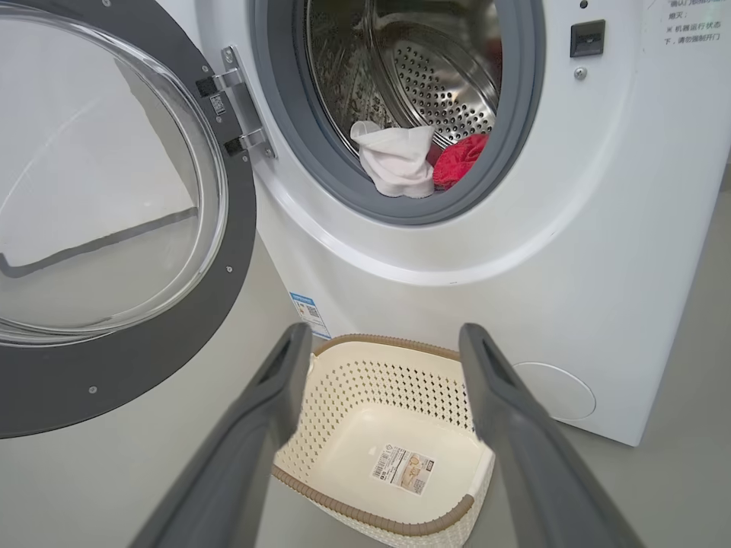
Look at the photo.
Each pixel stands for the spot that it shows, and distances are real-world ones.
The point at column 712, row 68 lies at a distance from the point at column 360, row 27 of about 25.2 inches.
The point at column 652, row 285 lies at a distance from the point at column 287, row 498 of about 21.1 inches.
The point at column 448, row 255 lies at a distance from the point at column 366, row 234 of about 5.0 inches.
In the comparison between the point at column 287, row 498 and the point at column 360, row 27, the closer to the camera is the point at column 287, row 498.
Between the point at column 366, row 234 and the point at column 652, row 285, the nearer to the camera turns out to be the point at column 652, row 285.
